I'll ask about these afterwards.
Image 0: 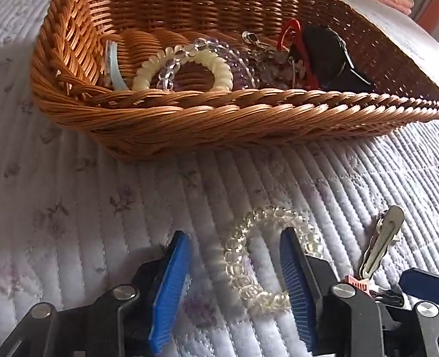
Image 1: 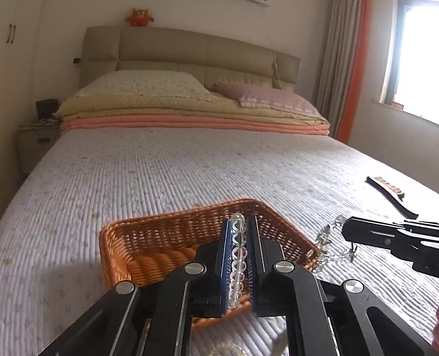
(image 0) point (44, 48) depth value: 0.086 m
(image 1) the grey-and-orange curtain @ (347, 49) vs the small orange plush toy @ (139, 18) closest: the small orange plush toy
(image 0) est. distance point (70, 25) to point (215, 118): 0.089 m
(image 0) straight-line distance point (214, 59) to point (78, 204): 0.106 m
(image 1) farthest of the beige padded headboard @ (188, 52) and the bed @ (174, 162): the beige padded headboard
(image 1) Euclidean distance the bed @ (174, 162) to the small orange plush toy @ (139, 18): 1.383 m
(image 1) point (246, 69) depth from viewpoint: 1.692 m
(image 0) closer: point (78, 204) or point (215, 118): point (215, 118)
